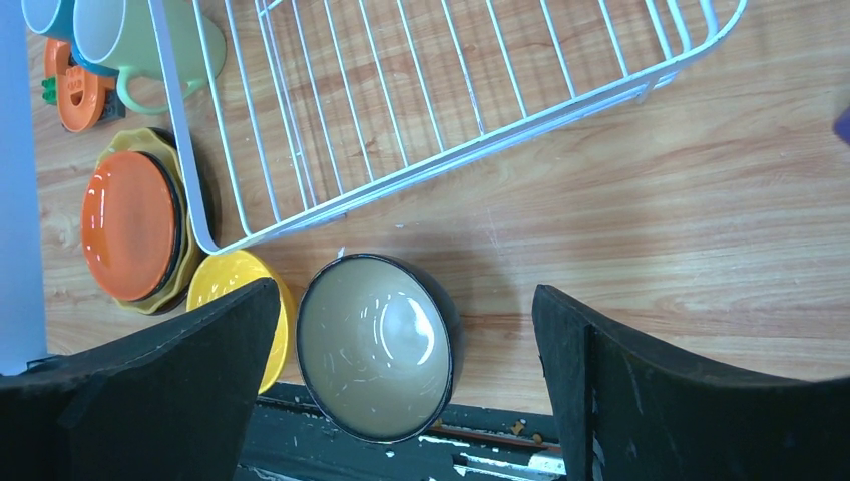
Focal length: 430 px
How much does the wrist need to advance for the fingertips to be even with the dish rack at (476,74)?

207 millimeters

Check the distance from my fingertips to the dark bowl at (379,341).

199 millimeters

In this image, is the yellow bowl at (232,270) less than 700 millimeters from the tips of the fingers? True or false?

True

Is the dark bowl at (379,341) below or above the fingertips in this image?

Below

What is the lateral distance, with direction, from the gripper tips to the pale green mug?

Left 276 millimeters

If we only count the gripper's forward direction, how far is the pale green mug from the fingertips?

291 millimeters

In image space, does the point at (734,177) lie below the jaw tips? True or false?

False

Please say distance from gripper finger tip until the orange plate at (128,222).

426 millimeters

